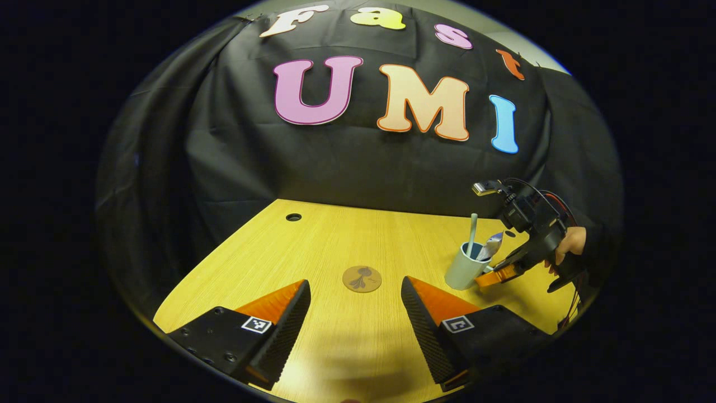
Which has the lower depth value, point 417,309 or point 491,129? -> point 417,309
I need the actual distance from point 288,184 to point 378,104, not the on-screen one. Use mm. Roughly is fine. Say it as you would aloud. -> four hundred forty-eight millimetres
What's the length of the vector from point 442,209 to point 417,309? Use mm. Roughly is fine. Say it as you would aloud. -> six hundred fifty-one millimetres
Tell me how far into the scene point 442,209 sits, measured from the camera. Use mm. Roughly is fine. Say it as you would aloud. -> six hundred seventy millimetres
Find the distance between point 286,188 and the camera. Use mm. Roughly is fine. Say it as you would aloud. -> six hundred thirty-five millimetres
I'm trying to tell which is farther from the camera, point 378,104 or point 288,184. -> point 288,184
